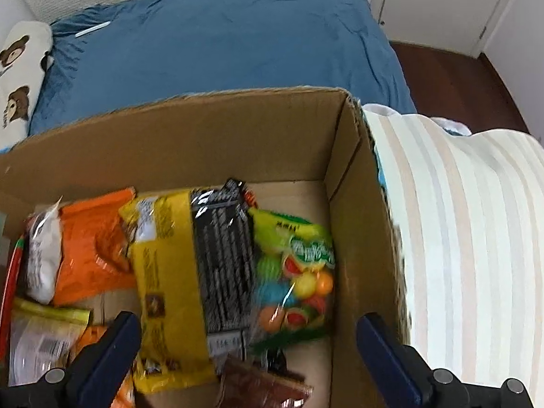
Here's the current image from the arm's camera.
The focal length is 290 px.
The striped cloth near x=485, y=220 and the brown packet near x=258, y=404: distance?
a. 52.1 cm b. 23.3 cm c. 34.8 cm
b
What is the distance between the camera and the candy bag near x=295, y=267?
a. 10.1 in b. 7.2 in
b
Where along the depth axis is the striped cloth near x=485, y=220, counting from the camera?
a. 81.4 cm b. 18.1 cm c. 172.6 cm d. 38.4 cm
b
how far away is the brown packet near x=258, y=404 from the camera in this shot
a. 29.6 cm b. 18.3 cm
b
